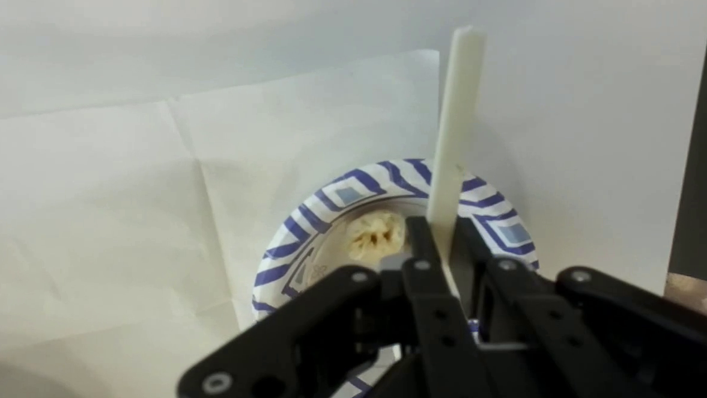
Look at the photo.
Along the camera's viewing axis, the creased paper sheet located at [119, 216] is 22 centimetres out.
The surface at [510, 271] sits 12 centimetres from the camera.
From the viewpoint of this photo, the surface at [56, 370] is 23 centimetres away.
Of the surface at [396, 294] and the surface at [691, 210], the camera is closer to the surface at [396, 294].
